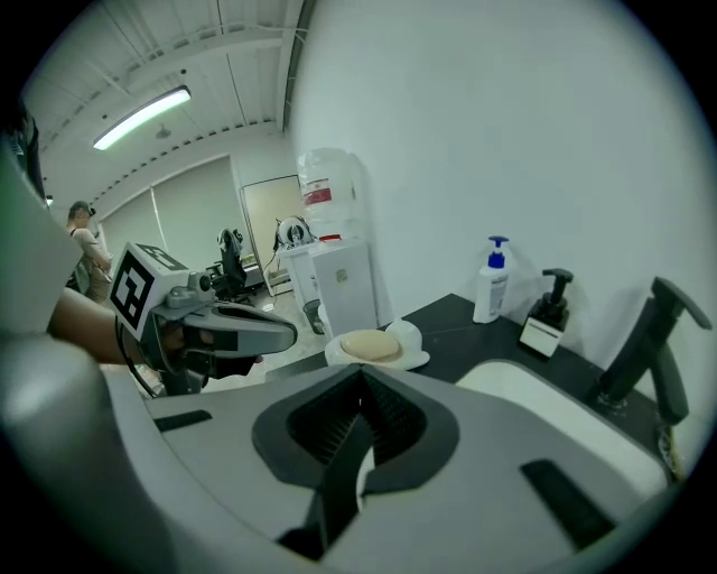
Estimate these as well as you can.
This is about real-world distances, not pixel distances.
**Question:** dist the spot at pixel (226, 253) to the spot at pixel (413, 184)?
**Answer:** 2603 mm

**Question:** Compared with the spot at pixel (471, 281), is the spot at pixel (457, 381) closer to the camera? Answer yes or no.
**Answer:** Yes

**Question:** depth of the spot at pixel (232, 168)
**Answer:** 2112 mm

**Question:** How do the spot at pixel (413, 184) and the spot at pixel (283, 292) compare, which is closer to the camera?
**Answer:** The spot at pixel (413, 184)

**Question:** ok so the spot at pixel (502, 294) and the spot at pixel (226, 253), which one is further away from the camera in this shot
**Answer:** The spot at pixel (226, 253)

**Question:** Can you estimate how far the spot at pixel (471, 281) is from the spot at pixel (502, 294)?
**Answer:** 99 mm

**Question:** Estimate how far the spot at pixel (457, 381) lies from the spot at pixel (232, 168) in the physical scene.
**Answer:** 3672 mm

